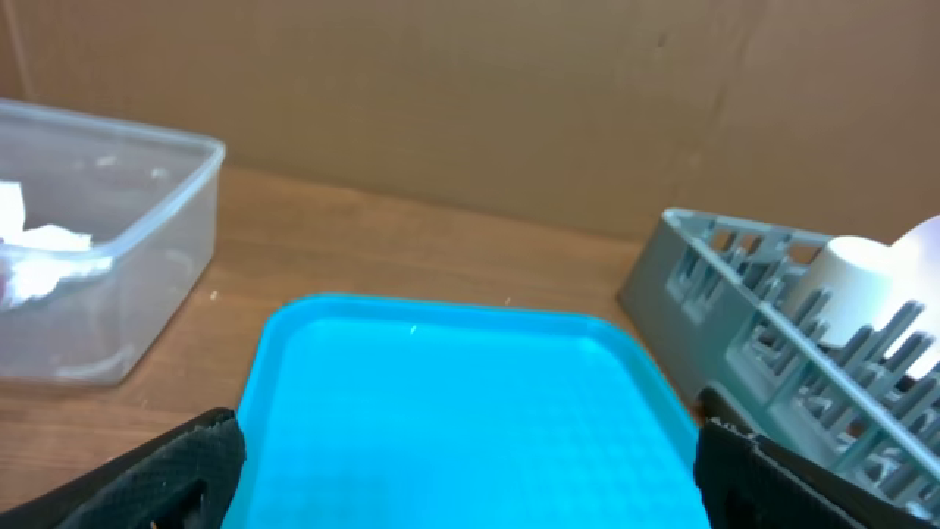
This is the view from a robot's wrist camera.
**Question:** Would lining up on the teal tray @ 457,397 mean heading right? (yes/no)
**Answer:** No.

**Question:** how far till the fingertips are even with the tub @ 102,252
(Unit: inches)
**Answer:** Approximately 5.4 inches.

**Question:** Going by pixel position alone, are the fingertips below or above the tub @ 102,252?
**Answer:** Below.

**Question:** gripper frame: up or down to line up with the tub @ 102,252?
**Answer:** Down.

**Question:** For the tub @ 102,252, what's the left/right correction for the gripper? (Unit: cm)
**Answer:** Left by 17.9 centimetres.

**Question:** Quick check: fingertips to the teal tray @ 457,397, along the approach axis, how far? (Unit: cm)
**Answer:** Approximately 18.5 centimetres.

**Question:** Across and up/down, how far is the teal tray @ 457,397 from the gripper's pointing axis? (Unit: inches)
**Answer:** Left by 0.4 inches, down by 6.1 inches.

